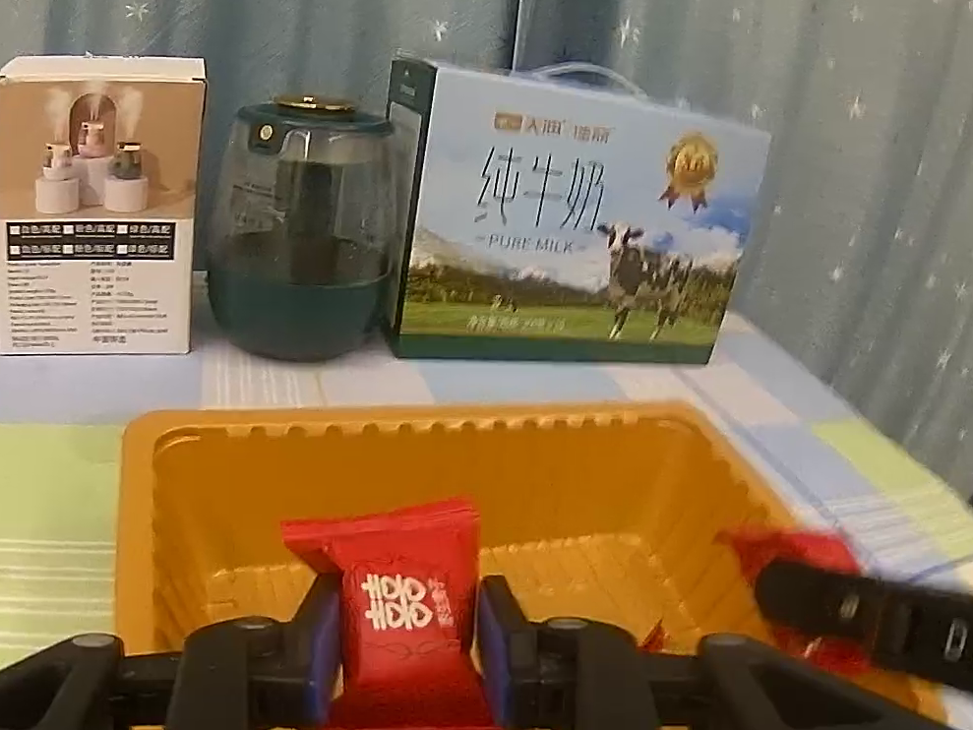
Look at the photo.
Estimate, in the real 3D scene, the distance from the cow at (628, 262) to the dark green jar-shaped humidifier at (305, 213). Answer in mm. No need to be exact. about 241 mm
open gripper how much for the dark green jar-shaped humidifier? Answer in mm. No need to be exact. about 118 mm
Which is closer: the cow at (628, 262), the dark green jar-shaped humidifier? the dark green jar-shaped humidifier
depth from camera for the orange tray
Answer in mm. No need to be exact. about 358 mm
